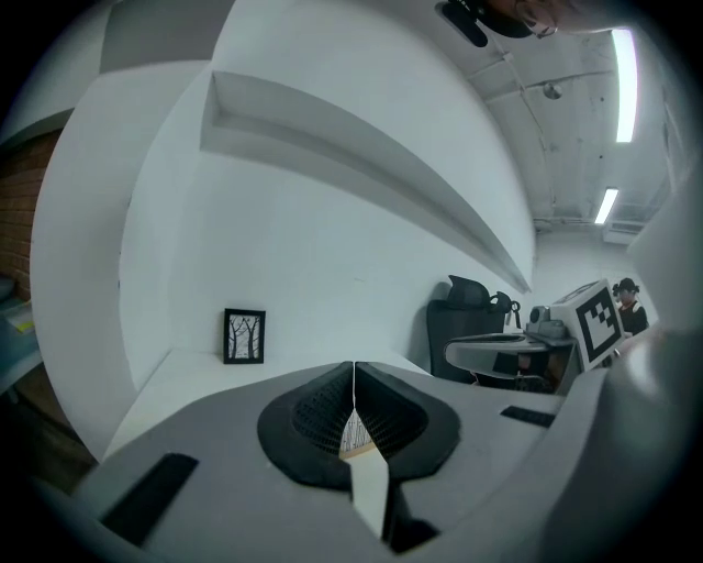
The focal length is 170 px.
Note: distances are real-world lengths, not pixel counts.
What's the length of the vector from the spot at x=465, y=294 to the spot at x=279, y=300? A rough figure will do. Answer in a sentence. Going straight from the spot at x=465, y=294 to the spot at x=279, y=300 covers 87 cm.
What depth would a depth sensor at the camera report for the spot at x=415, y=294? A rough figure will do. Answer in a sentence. The photo places the spot at x=415, y=294 at a depth of 74 cm.
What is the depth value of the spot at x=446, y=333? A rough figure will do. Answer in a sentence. The range from the camera to the spot at x=446, y=333 is 74 cm.
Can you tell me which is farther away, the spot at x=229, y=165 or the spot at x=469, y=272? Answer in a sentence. In this photo, of the spot at x=229, y=165 and the spot at x=469, y=272, the more distant one is the spot at x=469, y=272.
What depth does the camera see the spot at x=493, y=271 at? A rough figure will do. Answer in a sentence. From the lens, the spot at x=493, y=271 is about 132 cm away.
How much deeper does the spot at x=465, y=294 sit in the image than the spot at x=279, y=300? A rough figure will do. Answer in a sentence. Along the optical axis, the spot at x=465, y=294 is offset behind the spot at x=279, y=300 by 32 cm.
